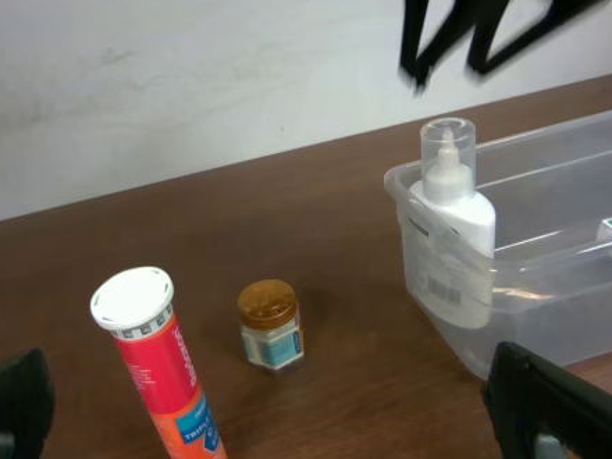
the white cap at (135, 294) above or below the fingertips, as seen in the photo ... Above.
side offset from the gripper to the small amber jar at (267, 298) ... 4 mm left.
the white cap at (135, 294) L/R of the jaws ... Left.
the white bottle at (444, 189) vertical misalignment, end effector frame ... 33 mm down.
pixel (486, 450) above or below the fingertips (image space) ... Below.
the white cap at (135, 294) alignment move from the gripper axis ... 54 mm left and 36 mm down.
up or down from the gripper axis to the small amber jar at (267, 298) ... Down.
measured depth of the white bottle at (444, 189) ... 261 mm.
